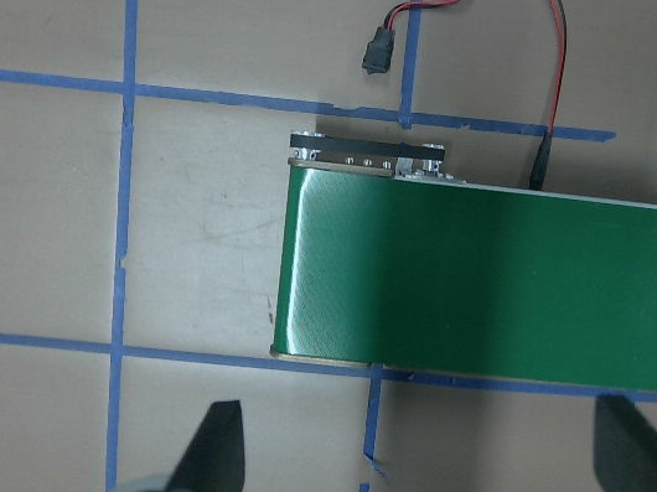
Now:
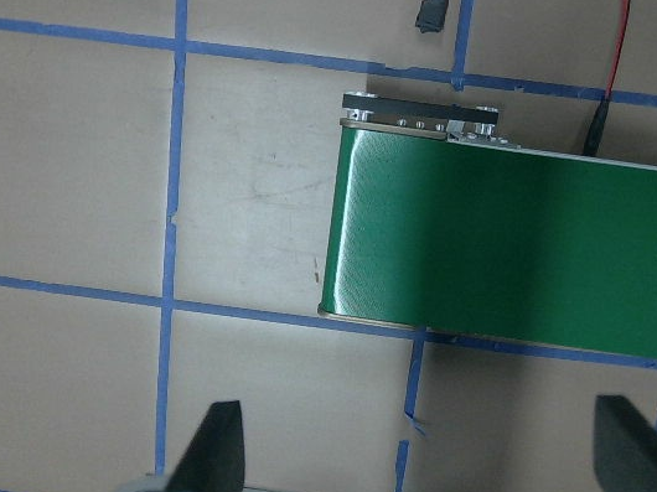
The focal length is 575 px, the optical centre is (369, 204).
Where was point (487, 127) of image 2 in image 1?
[435, 163]
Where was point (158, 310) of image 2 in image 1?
[107, 357]
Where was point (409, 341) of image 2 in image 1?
[366, 380]
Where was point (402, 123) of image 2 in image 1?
[350, 161]
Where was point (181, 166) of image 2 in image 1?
[130, 209]
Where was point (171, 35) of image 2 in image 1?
[120, 78]
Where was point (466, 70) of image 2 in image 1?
[413, 109]
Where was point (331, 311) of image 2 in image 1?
[284, 352]
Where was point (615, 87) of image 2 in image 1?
[556, 123]
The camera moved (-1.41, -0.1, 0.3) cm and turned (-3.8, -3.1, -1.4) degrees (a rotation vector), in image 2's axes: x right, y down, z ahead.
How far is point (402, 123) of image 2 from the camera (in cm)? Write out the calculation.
Same point in image 1: (350, 161)
Lens distortion: small
With the camera's turn undone = (350, 161) rotated by (3.8, 3.1, 1.4) degrees = (383, 122)
Shift in x = 383 - 402 = -19 px
Pixels from centre = 383 - 369 = 14 px
Depth = (focal length · move right - pixels from centre · move ahead) / shift = (575 · (-1.41) - 14 · 0.3) / (-19) = (-810.75 - 4.2) / (-19) = -814.95 / (-19) = 42.9 cm
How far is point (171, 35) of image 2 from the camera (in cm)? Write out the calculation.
Same point in image 1: (120, 78)
Lens distortion: small
With the camera's turn undone = (120, 78) rotated by (3.8, 3.1, 1.4) degrees = (156, 35)
Shift in x = 156 - 171 = -15 px
Pixels from centre = 156 - 369 = -213 px
Depth = (focal length · move right - pixels from centre · move ahead) / shift = (575 · (-1.41) - (-213) · 0.3) / (-15) = (-810.75 - (-63.9)) / (-15) = -746.85 / (-15) = 49.8 cm
